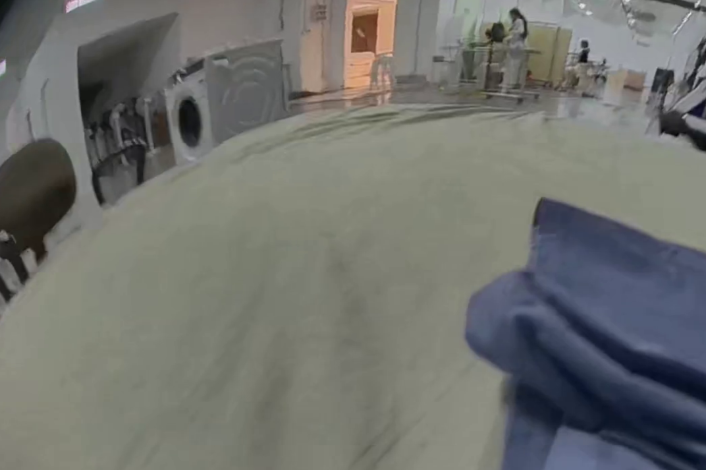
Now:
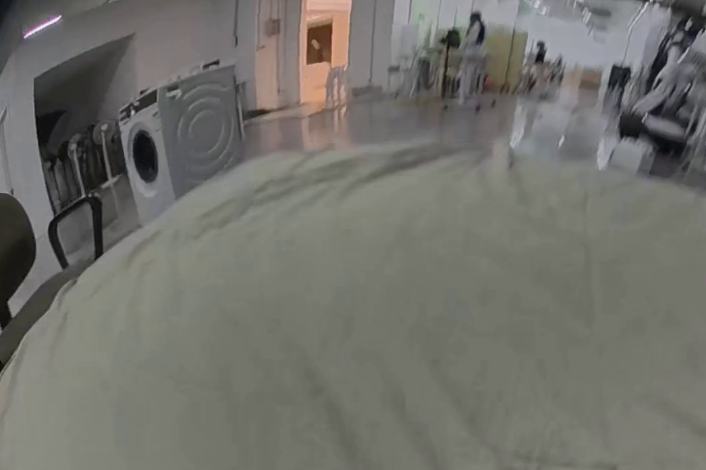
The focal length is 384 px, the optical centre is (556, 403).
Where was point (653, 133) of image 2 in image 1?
[693, 131]
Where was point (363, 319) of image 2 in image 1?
[383, 197]
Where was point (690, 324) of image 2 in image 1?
out of view
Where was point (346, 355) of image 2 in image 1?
[361, 217]
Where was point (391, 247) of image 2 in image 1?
[421, 158]
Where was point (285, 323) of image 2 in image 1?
[308, 201]
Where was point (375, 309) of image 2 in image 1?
[397, 192]
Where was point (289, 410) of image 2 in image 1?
[294, 252]
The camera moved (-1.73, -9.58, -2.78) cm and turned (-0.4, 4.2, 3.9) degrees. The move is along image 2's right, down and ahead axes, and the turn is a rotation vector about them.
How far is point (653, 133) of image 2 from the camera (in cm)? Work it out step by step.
Same point in image 1: (693, 131)
Lens distortion: too large to triangulate
Depth by eye ~ 305.0 cm
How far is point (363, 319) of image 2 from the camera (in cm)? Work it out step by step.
Same point in image 1: (383, 197)
Lens distortion: too large to triangulate
Depth by eye ~ 29.0 cm
